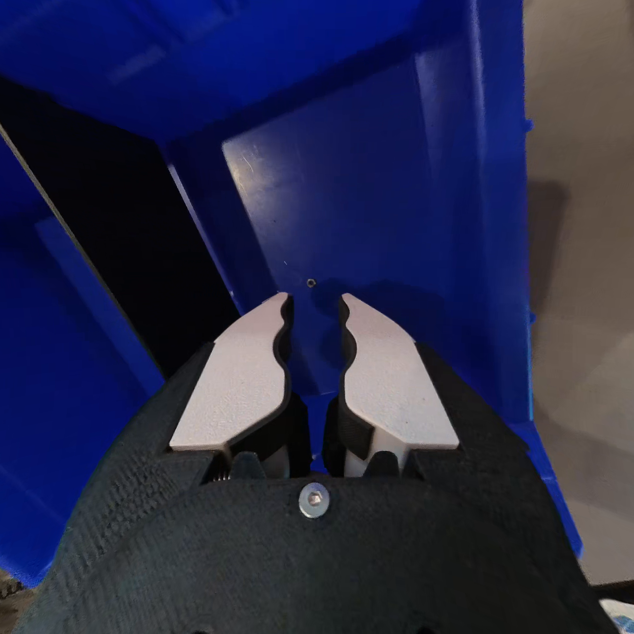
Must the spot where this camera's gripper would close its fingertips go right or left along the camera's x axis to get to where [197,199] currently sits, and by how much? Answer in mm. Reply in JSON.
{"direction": "left", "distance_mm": 68}

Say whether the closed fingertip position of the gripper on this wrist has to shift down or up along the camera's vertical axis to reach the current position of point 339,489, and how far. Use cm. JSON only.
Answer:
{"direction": "down", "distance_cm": 4.3}

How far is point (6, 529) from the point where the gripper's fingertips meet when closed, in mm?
213

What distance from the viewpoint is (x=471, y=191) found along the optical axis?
10.5 cm

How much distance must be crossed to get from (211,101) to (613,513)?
41.7 cm

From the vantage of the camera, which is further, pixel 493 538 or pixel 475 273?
pixel 475 273

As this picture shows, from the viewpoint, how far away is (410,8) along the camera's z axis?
0.103 metres

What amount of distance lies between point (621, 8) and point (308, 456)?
0.803ft

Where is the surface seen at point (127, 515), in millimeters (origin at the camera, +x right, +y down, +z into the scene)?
(-36, 38, 51)

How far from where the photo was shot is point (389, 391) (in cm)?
7.6

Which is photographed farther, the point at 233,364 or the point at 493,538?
the point at 233,364

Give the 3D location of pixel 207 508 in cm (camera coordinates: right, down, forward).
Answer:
(-2.0, 3.5, 4.8)

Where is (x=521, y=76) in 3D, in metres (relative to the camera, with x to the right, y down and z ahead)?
(0.064, -0.075, 0.083)

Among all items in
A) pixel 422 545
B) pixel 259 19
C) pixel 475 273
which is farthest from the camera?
pixel 475 273

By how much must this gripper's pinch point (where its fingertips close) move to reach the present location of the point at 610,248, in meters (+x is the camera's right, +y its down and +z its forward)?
(0.161, -0.028, 0.002)

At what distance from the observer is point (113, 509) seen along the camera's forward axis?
52 mm

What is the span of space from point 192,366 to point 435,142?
0.476 feet

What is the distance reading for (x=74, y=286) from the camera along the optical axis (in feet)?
0.609

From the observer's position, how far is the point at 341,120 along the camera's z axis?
0.432 feet

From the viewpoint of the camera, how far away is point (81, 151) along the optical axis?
0.310 ft

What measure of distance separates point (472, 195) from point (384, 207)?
0.048 meters

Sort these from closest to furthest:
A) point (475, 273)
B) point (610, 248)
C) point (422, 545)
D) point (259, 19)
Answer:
point (422, 545)
point (259, 19)
point (475, 273)
point (610, 248)

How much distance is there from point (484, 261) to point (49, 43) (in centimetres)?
15.6

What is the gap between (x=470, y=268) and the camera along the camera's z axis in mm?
124

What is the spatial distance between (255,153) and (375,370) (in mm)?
130

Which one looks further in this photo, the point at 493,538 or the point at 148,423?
the point at 148,423

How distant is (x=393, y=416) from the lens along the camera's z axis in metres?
0.069
